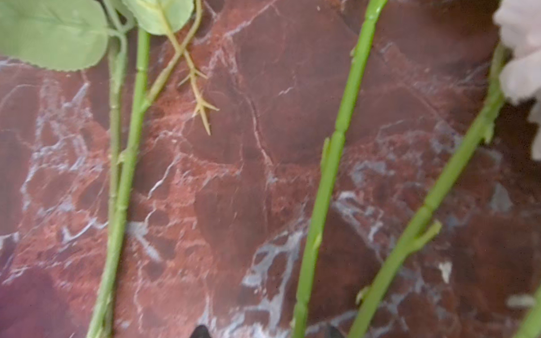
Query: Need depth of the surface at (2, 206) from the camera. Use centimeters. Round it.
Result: 15 centimeters
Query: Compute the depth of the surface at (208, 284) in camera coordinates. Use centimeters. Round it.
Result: 12 centimeters
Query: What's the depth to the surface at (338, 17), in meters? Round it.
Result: 0.12 meters
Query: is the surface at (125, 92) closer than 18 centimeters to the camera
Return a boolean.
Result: True
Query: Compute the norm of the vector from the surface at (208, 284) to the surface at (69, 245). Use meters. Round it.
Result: 0.07 meters
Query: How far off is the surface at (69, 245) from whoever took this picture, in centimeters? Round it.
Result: 14 centimeters
